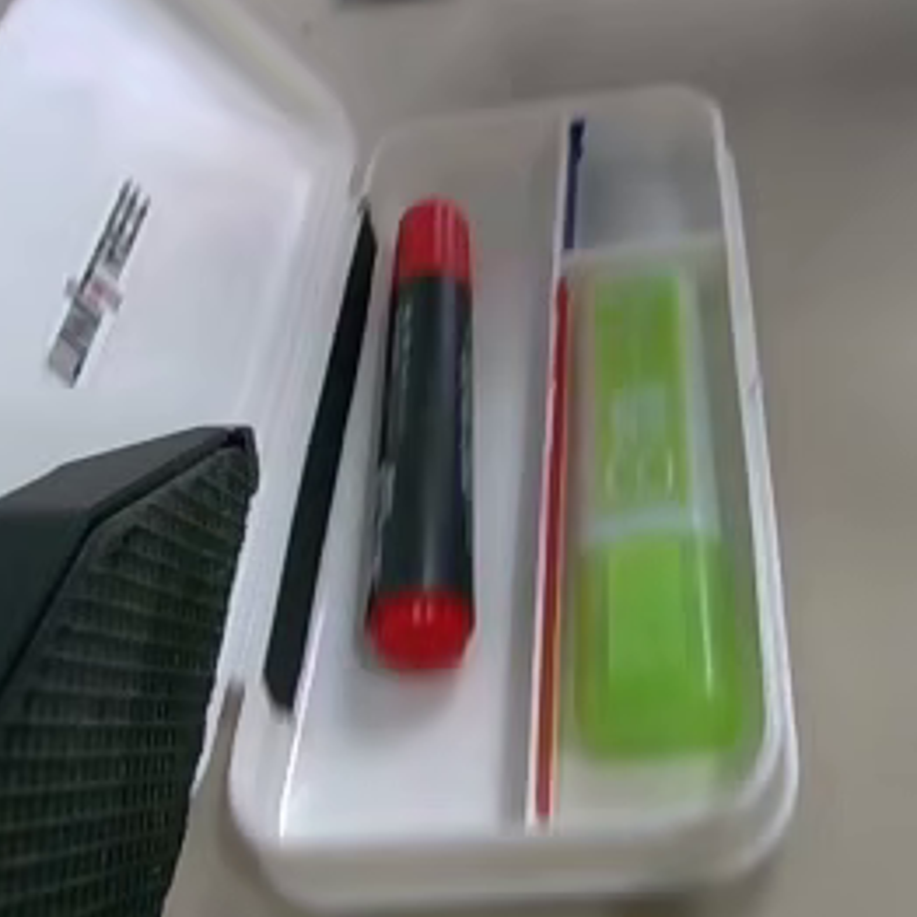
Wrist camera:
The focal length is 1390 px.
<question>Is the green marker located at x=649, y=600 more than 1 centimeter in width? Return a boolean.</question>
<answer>true</answer>
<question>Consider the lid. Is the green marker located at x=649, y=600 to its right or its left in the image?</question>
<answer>right</answer>
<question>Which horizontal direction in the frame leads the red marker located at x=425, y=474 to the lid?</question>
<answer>left</answer>
